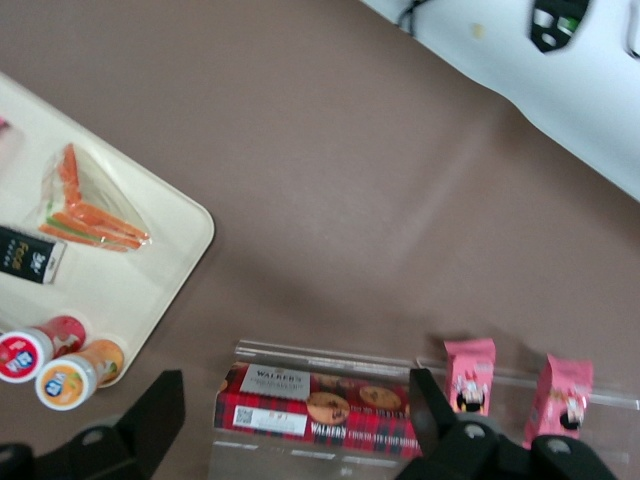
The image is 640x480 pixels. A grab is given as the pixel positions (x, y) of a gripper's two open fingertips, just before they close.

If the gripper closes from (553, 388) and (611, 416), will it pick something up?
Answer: No

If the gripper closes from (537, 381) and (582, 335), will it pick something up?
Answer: No

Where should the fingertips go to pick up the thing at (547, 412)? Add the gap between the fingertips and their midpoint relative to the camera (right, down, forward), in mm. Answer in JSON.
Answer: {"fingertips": [[529, 356], [590, 360]], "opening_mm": 80, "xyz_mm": [292, 146, 473]}

